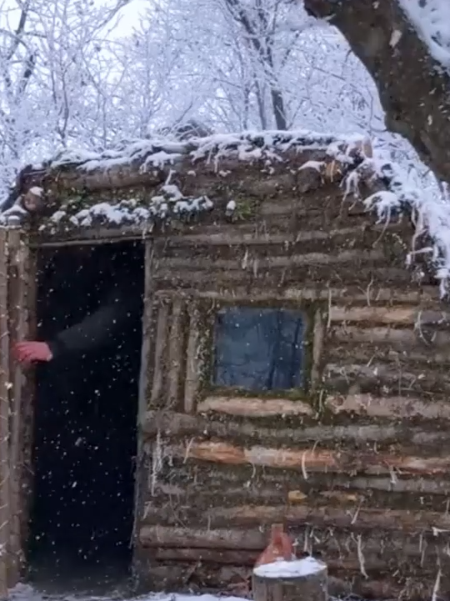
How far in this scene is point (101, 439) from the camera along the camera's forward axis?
10.6 metres

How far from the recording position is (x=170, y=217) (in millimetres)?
8027

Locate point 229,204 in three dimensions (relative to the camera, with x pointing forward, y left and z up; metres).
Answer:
(7.94, -0.04, 0.72)

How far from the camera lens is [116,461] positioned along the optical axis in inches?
420

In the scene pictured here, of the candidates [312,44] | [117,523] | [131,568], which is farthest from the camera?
[312,44]

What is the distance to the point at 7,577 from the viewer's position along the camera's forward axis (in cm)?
771

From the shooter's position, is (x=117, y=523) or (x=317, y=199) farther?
(x=117, y=523)

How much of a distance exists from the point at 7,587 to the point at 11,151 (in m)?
11.3

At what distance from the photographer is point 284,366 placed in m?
7.71

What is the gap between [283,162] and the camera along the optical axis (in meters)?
7.87

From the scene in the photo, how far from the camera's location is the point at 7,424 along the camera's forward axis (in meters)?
7.82

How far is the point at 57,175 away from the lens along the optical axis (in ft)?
27.5

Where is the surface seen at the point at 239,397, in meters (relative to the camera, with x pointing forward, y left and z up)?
(7.68, -0.11, -0.73)

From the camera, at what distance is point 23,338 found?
316 inches

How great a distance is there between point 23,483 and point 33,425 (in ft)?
1.63

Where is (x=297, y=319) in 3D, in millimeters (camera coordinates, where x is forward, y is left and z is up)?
(7723, -547, -147)

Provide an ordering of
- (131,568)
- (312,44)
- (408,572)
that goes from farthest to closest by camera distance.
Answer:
1. (312,44)
2. (131,568)
3. (408,572)

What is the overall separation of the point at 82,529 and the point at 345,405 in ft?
12.5

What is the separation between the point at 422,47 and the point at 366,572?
5.07 meters

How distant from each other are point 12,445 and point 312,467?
233cm

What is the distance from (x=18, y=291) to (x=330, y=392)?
2.53m

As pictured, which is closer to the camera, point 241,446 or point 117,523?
point 241,446

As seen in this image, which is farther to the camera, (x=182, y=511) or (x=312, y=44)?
(x=312, y=44)
